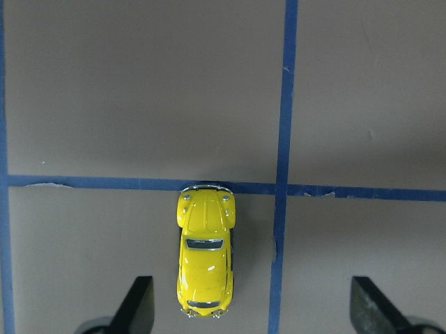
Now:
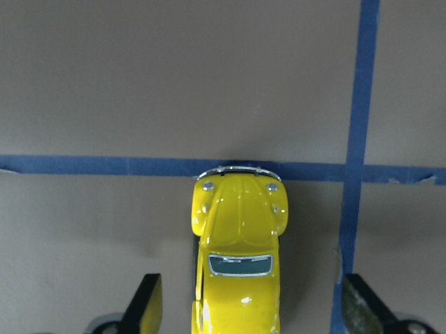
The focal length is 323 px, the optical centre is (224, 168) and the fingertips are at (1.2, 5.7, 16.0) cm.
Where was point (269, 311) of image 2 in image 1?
[220, 271]
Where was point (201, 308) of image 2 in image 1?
[181, 270]
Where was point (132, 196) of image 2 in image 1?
[142, 202]
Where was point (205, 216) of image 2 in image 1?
[185, 215]
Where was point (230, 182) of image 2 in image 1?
[200, 195]
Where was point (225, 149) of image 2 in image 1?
[199, 174]
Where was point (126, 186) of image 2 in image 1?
[138, 196]
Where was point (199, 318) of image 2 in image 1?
[180, 276]
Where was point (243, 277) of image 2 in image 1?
[205, 251]
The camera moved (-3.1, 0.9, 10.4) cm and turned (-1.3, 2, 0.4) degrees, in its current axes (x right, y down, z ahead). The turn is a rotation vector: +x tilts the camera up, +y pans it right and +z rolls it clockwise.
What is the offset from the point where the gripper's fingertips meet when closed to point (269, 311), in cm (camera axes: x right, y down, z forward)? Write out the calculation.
Same point in image 1: (220, 271)
Lens distortion: small
Without the rotation = (220, 271) rotated by (1.3, -2, -0.4) degrees = (209, 263)
Parallax in x = 209 − 269 = -60 px
Pixels from centre = 209 − 224 = -15 px
Depth = (focal length × move right − pixels from centre × move ahead) / parallax = (323 × (-3.1) − (-15) × 10.4) / (-60) = (-1001.3 − (-156)) / (-60) = -845.3 / (-60) = 14.1 cm
Right of the camera = (x − centre x) × depth / focal length = (269 − 224) × 14.1 / 323 = 2.0 cm
Down from the camera = (y − centre y) × depth / focal length = (311 − 168) × 14.1 / 323 = 6.2 cm
From the fingertips = (right, down, depth) − fingertips = (2.0, 6.2, 14.1) − (1.2, 5.7, 16.0) = (0.8, 0.5, -1.9) cm
If I closed now, would that point be between the fingertips? yes
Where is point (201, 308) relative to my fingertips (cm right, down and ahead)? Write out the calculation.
Same point in image 1: (181, 270)
Lens distortion: small
Without the rotation = (181, 270) rotated by (1.3, -2, -0.4) degrees = (170, 263)
Parallax in y = 263 − 308 = -45 px
Pixels from centre = 263 − 168 = 95 px
Depth = (focal length × move down − pixels from centre × move ahead) / parallax = (323 × 0.9 − 95 × 10.4) / (-45) = (290.7 − 988) / (-45) = -697.3 / (-45) = 15.5 cm
Right of the camera = (x − centre x) × depth / focal length = (201 − 224) × 15.5 / 323 = -1.1 cm
Down from the camera = (y − centre y) × depth / focal length = (308 − 168) × 15.5 / 323 = 6.7 cm
From the fingertips = (right, down, depth) − fingertips = (-1.1, 6.7, 15.5) − (1.2, 5.7, 16.0) = (-2.3, 1.0, -0.5) cm
If I closed now, would that point be between the fingertips? maybe
